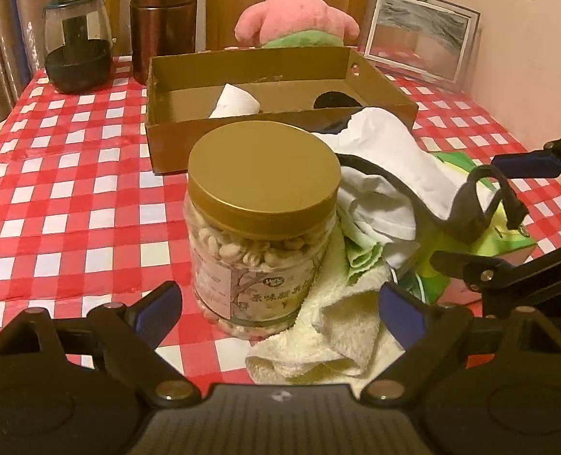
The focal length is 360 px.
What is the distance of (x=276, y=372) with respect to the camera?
0.243 meters

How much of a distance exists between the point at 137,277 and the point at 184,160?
0.487ft

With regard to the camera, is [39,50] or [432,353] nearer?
[432,353]

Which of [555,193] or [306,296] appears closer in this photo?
[306,296]

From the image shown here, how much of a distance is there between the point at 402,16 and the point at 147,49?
0.462 metres

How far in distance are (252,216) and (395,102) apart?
0.369 m

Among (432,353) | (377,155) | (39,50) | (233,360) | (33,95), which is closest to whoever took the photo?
(432,353)

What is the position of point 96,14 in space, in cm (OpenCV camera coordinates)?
(-29.3, -33.1, 44.2)

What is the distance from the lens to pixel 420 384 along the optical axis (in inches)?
2.48

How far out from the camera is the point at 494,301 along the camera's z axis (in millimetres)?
151

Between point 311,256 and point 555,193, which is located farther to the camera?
point 555,193

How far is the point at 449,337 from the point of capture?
0.260 feet

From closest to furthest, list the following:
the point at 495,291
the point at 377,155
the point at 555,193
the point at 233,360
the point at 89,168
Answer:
1. the point at 495,291
2. the point at 377,155
3. the point at 233,360
4. the point at 89,168
5. the point at 555,193

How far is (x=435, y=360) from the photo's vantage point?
7.0 centimetres

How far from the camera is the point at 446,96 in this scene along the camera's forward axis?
599 mm

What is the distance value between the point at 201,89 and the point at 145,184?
0.227 m

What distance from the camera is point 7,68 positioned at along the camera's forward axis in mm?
1132

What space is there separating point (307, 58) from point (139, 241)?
16.04 inches

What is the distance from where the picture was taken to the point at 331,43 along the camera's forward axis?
55.1 cm

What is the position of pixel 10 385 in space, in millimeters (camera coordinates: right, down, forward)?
(-54, 33, 52)

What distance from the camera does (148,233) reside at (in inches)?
13.03

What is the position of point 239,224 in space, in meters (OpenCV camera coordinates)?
(-0.022, -0.001, 0.188)

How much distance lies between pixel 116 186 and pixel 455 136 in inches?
19.01
